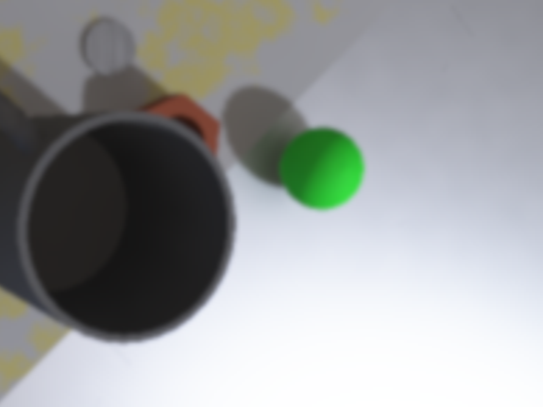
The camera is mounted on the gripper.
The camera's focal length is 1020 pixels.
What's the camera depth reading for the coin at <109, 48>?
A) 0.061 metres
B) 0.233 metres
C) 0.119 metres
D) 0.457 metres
D
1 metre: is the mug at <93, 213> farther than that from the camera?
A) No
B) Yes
A
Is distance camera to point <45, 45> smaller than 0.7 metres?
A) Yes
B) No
A
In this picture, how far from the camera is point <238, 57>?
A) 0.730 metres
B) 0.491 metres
B
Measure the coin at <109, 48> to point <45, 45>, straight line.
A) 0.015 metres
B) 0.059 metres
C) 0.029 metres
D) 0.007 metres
C
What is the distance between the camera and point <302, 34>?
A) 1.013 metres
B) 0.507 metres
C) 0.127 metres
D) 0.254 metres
B
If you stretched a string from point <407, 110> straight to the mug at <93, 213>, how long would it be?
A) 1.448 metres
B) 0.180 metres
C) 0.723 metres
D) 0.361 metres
B
